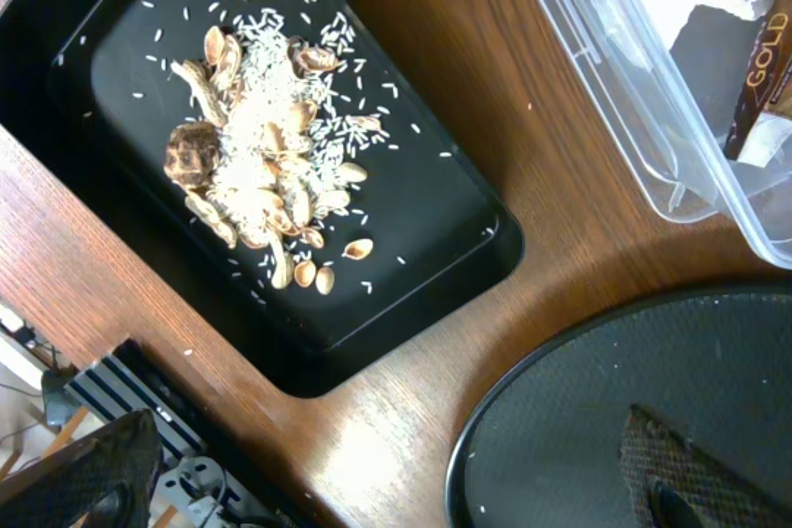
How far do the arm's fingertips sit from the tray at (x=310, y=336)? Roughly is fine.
25 cm
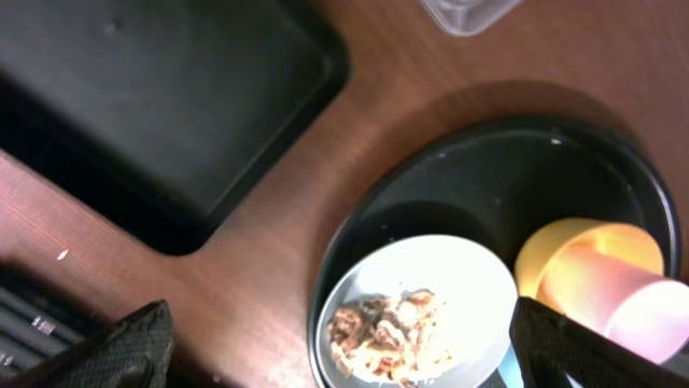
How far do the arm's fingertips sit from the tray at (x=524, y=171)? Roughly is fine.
27 cm
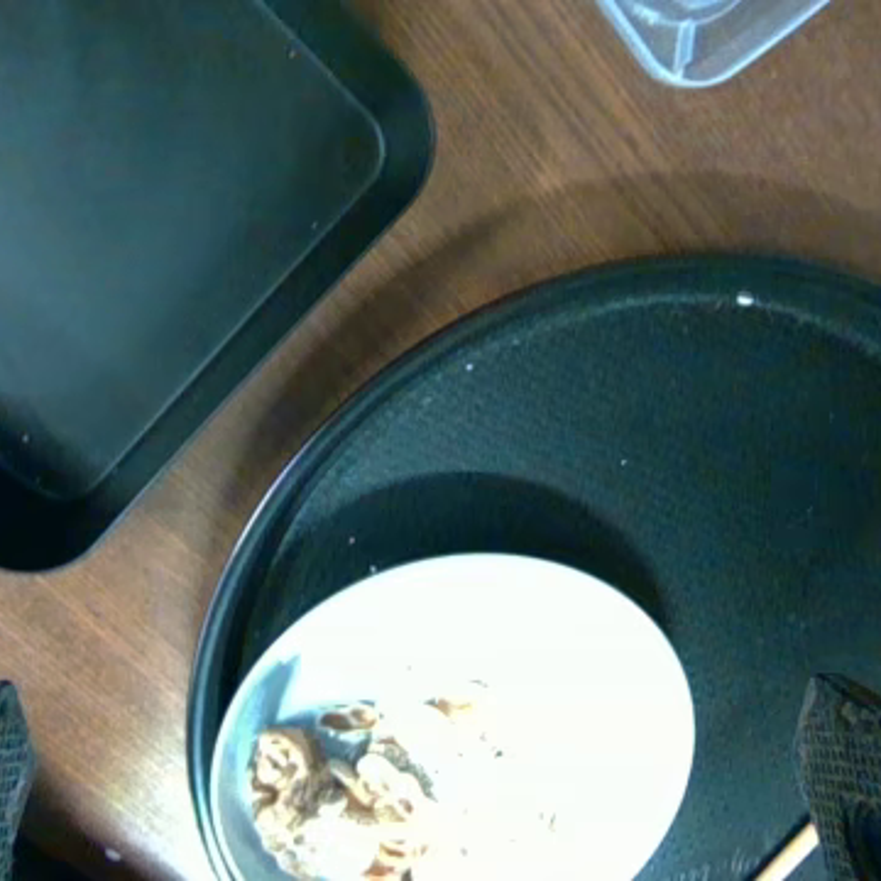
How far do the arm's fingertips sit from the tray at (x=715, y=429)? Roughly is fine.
24 cm
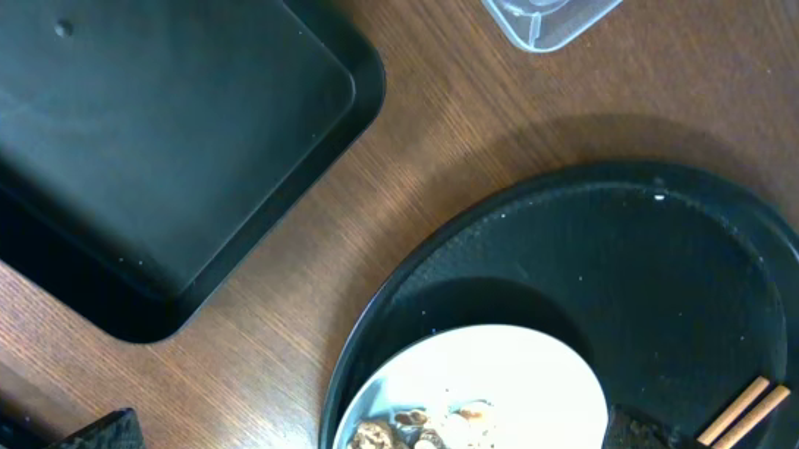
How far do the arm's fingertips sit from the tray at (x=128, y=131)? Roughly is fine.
22 cm
